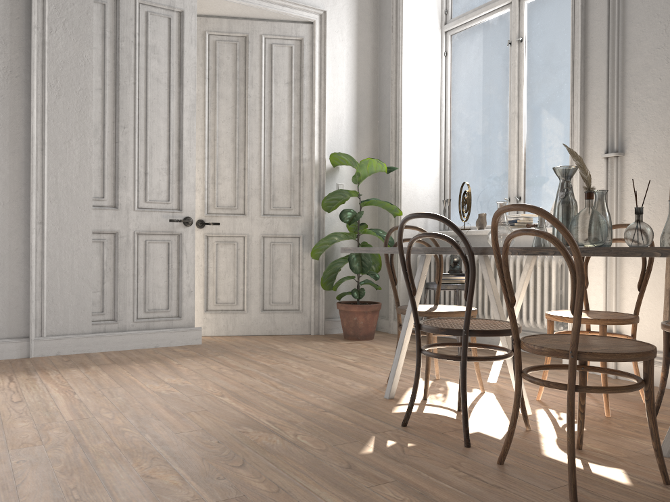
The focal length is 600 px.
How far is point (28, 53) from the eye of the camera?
4.19 metres

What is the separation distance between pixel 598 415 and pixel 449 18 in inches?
162

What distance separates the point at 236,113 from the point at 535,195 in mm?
2642

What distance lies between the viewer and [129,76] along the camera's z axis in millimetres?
4567

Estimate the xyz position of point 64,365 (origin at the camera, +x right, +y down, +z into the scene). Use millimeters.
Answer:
(-1757, 747, 3893)

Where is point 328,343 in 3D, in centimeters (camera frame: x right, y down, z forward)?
(-5, 76, 491)

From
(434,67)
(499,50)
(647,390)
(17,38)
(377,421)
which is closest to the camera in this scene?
(647,390)

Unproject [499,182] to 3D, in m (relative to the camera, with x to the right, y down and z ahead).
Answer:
(1.41, -0.58, 5.13)

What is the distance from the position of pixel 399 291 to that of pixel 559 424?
113 inches

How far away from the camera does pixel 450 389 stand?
330 cm

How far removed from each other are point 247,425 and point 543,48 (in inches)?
149

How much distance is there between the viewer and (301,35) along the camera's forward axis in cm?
538

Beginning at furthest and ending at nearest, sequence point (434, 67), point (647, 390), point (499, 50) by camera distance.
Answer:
point (434, 67) → point (499, 50) → point (647, 390)

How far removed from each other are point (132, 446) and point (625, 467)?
1817mm

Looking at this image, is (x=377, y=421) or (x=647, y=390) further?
(x=377, y=421)

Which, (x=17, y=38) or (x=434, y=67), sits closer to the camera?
(x=17, y=38)

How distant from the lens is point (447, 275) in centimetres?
449

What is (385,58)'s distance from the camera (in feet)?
18.6

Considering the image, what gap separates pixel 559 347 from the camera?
1971 millimetres

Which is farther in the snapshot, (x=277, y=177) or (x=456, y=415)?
(x=277, y=177)

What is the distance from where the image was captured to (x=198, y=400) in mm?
3025

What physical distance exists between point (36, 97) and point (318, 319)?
285cm

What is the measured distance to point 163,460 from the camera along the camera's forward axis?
2160 mm
